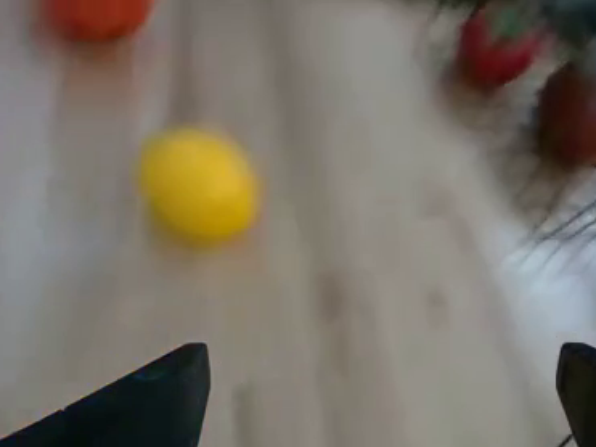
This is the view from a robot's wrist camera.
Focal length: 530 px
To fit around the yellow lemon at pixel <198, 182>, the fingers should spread 2.1 inches.
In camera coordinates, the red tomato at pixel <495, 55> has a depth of 17.0 inches.
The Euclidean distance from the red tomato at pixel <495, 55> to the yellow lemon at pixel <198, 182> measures 11.7 inches.
